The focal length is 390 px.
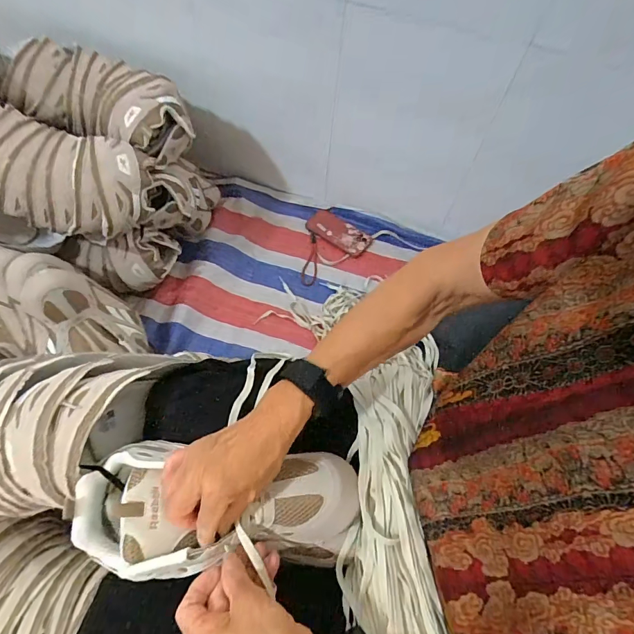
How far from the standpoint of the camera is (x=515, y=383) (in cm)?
26.9

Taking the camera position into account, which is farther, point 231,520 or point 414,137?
point 414,137

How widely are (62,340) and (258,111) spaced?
70.4 cm

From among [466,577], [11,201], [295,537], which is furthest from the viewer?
[11,201]

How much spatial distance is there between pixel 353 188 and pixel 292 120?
25.3 cm

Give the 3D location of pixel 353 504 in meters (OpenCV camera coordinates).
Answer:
(0.035, 0.181, 0.372)

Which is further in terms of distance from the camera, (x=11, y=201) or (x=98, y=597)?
(x=11, y=201)

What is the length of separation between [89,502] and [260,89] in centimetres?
86.5

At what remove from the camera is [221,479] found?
0.986 feet

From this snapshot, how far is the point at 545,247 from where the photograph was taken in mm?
255

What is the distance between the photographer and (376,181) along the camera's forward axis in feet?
3.633

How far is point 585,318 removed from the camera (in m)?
0.224

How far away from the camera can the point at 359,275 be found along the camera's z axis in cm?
90.3

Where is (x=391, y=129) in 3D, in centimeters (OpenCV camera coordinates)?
(17.6, -44.3, 93.0)

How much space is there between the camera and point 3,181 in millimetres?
626

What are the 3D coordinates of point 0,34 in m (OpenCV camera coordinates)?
(-0.842, -0.748, 1.028)

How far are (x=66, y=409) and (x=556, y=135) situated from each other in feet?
3.171

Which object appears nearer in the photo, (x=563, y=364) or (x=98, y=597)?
(x=563, y=364)

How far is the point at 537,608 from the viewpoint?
216mm

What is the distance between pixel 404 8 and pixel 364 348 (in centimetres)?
54.2

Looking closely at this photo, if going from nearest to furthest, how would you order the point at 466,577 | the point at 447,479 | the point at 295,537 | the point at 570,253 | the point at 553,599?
1. the point at 553,599
2. the point at 570,253
3. the point at 466,577
4. the point at 447,479
5. the point at 295,537

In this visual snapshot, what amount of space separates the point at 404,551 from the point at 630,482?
20.2 centimetres

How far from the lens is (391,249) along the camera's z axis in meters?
0.949
